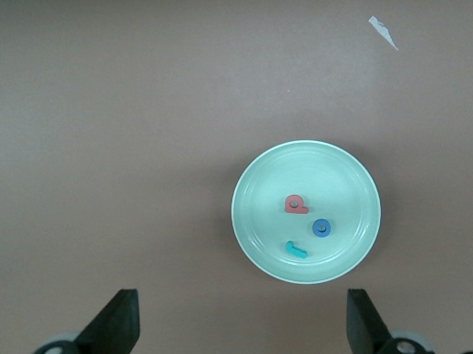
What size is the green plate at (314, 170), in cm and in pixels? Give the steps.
Physical size ≈ 19.8 cm
Edge pixels: (231, 212), (380, 212)
Size in pixels = 380 - 231 = 149 px
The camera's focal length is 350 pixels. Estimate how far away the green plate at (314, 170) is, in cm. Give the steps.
Distance = focal length * physical size / size in pixels = 350 * 19.8 / 149 = 46.5 cm
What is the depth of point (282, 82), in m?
0.475
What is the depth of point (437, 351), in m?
0.508
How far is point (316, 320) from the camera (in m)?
0.516
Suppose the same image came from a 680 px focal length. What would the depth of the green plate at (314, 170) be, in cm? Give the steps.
Distance = focal length * physical size / size in pixels = 680 * 19.8 / 149 = 90.4 cm
